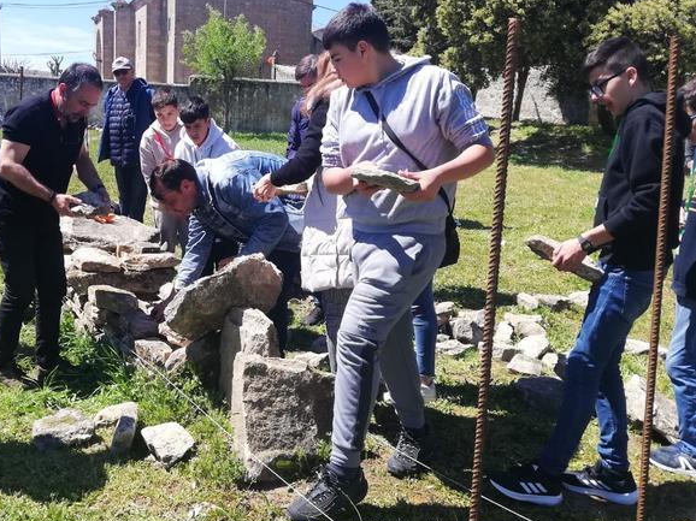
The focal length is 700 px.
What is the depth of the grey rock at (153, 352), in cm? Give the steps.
Opposite edges: (133, 350), (172, 350)
Physical size ≈ 23.8 cm
Size in pixels = 172 − 133 = 39 px
Depth = focal length × physical size / size in pixels = 700 × 23.8 / 39 = 427.2 cm
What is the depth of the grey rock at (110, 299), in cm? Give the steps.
Opposite edges: (87, 294), (139, 305)
Physical size ≈ 36.2 cm
Size in pixels = √((139 − 87)² + (305 − 294)²) = 53 px
Depth = focal length × physical size / size in pixels = 700 × 36.2 / 53 = 478.1 cm
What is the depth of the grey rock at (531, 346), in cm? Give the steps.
Opposite edges: (515, 345), (550, 345)
Physical size ≈ 24.7 cm
Size in pixels = 550 − 515 = 35 px
Depth = focal length × physical size / size in pixels = 700 × 24.7 / 35 = 494.0 cm
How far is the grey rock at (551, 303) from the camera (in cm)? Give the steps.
Opposite edges: (538, 302), (571, 303)
Physical size ≈ 29.1 cm
Size in pixels = √((571 − 538)² + (303 − 302)²) = 33 px
Depth = focal length × physical size / size in pixels = 700 × 29.1 / 33 = 617.3 cm
